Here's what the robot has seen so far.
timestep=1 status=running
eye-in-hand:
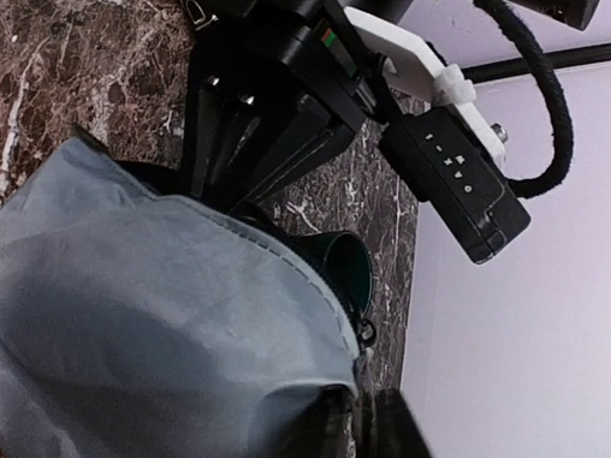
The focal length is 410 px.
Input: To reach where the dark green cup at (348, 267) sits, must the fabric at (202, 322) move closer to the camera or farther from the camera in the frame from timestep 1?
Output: Farther
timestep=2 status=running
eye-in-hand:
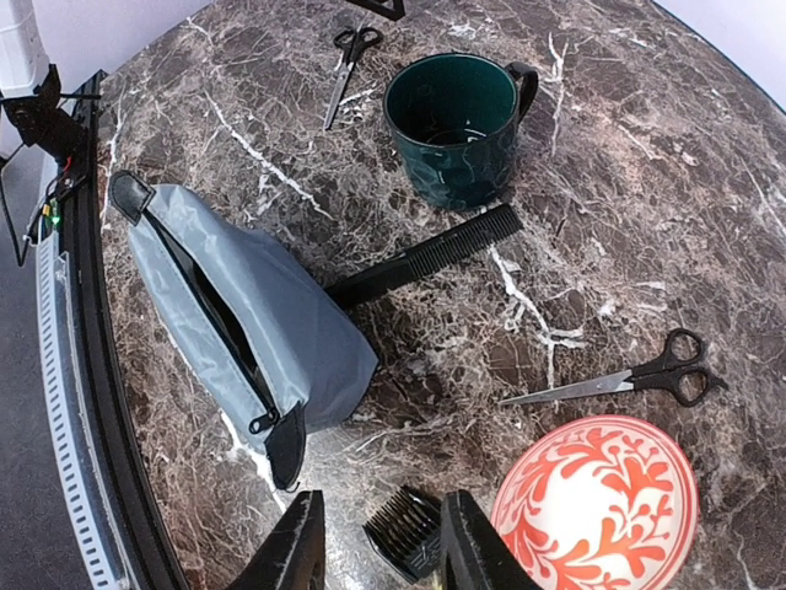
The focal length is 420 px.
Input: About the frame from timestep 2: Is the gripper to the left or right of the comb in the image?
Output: Left
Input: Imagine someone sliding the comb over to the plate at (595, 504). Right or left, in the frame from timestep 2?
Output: Right
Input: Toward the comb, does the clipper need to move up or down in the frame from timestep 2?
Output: Up
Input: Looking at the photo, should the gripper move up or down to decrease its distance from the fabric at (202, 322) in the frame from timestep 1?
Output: Up
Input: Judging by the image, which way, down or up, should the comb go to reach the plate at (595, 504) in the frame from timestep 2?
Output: Down
